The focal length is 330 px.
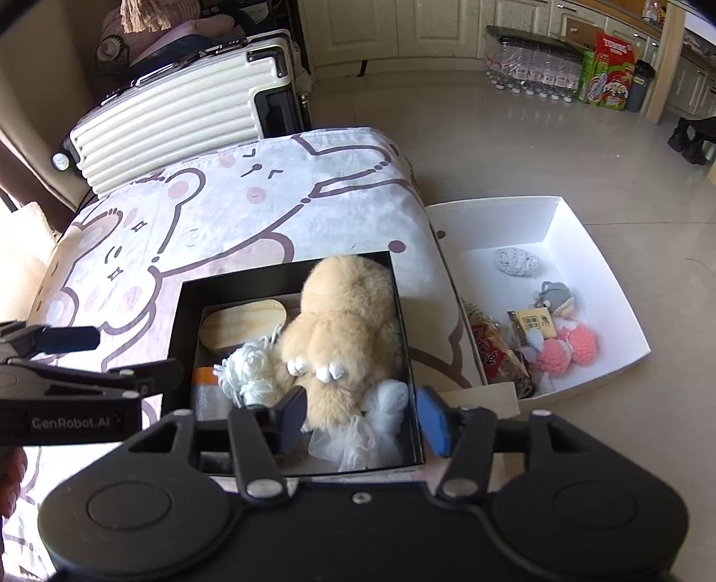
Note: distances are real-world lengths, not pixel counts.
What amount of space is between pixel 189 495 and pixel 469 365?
302mm

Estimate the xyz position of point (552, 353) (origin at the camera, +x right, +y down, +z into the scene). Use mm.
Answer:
(268, 62, 420)

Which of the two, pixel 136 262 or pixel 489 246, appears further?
pixel 489 246

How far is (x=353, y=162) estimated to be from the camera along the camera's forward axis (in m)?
0.474

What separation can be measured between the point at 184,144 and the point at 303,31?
0.888m

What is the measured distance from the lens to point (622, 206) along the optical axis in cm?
64.6

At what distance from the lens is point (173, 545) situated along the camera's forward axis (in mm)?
36

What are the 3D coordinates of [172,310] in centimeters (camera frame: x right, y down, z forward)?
(-23.1, 0.1, 35.4)

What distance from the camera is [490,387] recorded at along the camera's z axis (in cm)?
28.4

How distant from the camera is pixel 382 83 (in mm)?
1069

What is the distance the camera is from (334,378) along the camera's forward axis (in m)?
0.235

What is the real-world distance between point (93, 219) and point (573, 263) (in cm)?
92.5

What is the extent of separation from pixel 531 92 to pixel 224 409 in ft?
4.721

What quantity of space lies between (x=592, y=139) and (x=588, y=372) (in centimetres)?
90.9

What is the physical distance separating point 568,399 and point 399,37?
137.1cm

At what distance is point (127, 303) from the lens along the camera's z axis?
0.368m

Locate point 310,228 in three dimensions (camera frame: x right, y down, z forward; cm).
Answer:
(-6.8, -10.2, 40.2)

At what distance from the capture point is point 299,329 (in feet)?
0.840

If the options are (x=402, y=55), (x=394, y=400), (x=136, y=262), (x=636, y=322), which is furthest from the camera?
(x=402, y=55)

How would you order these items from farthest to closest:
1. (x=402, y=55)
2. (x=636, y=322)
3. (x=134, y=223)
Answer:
1. (x=402, y=55)
2. (x=134, y=223)
3. (x=636, y=322)

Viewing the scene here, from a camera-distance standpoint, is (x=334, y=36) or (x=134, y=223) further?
(x=334, y=36)

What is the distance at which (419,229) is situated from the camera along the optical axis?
401 mm
